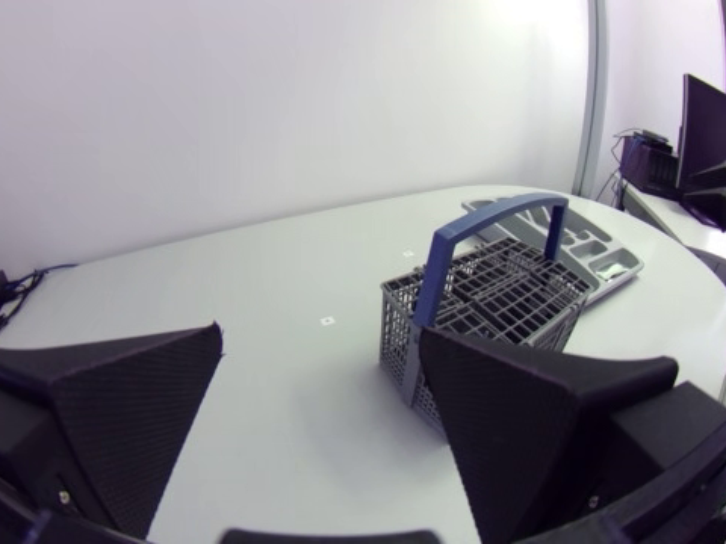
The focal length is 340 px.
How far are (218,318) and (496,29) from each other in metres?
1.06

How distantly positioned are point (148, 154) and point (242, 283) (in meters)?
0.34

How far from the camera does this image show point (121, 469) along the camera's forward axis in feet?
0.16

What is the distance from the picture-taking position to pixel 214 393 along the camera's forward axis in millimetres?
361

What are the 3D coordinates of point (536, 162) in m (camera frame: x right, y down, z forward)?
(0.668, -0.400, 1.140)

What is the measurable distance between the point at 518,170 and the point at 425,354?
3.939 ft

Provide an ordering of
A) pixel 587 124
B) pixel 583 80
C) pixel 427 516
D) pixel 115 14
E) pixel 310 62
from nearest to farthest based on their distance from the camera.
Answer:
pixel 427 516
pixel 115 14
pixel 310 62
pixel 587 124
pixel 583 80

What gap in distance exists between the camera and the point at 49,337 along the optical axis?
38.9cm

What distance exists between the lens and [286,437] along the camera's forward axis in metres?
0.32

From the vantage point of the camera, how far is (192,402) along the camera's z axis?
81mm

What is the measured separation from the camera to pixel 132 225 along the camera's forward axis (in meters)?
0.62

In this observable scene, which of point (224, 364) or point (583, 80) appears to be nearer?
point (224, 364)

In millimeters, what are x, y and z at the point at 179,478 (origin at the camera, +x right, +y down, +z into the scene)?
(-175, 212, 262)

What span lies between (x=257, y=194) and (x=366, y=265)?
1.034 feet

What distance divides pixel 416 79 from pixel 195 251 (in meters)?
0.67

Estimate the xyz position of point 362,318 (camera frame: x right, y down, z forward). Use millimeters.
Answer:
(-1, 66, 491)

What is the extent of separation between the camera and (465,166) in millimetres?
980

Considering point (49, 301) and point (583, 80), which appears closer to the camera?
point (49, 301)

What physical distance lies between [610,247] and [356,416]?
2.023 ft

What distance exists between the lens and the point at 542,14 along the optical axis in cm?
82.3

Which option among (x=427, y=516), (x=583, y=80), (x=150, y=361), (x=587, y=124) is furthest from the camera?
(x=583, y=80)

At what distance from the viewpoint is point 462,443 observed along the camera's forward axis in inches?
3.05
